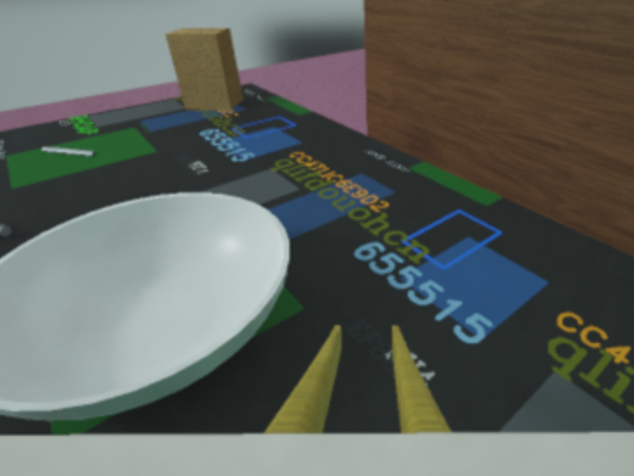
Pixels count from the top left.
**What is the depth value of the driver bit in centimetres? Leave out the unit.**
42.0

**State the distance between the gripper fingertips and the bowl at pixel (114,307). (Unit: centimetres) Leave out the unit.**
16.7

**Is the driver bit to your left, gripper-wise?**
yes

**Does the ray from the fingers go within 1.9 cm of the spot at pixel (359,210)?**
no

